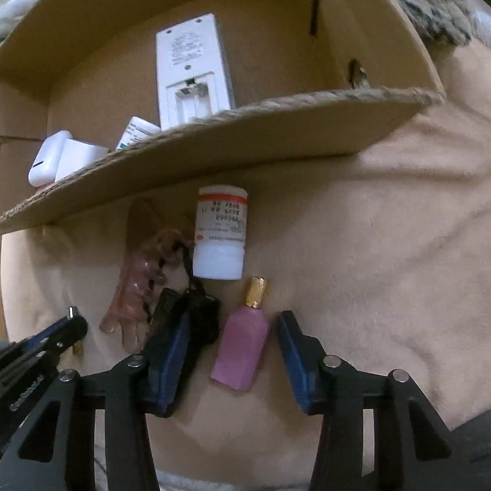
Question: Please work out how wide the white pill bottle located at (222,204) is. Reply in plain English.
Answer: The white pill bottle located at (222,204) measures 2.5cm across.

Question: Camera distance of the gold cap located at (256,288)? Reply in plain English.
Answer: The z-distance from the camera to the gold cap located at (256,288) is 12.0cm.

Question: How far does the white pill bottle located at (222,204) extend at its longest? Reply in plain English.
Answer: Tip to tip, the white pill bottle located at (222,204) measures about 4.8cm.

Question: please estimate depth for the small bottle located at (246,331)
Reply in plain English.
Answer: The camera sees the small bottle located at (246,331) at a depth of 11.5cm.

